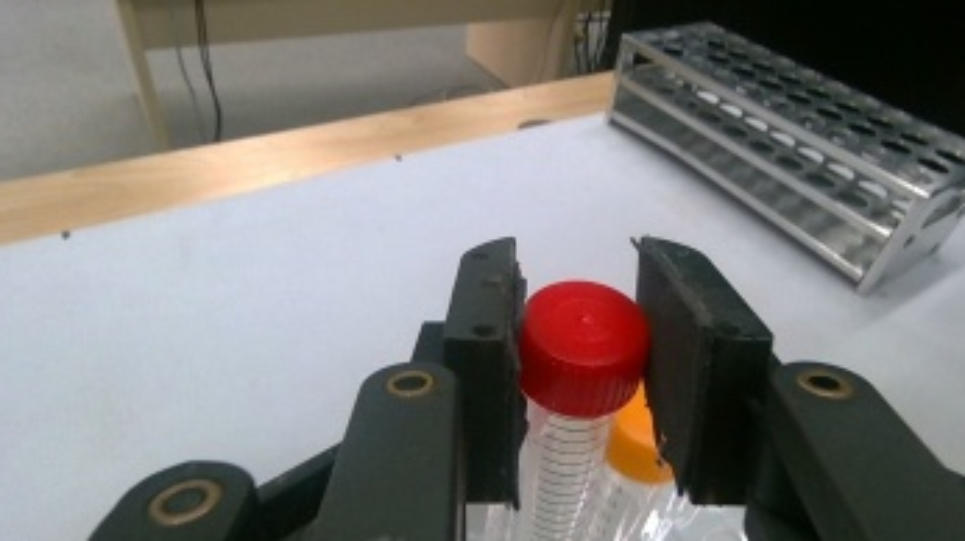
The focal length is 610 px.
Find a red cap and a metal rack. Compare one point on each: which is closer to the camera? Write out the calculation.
Red cap: at (584, 330), depth ≈ 10.0 cm
Metal rack: at (857, 177), depth ≈ 35.4 cm
Comparison: 10.0 < 35.4
Closer to the camera: red cap
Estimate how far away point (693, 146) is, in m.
0.448
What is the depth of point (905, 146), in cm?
36.2
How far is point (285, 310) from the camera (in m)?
0.304
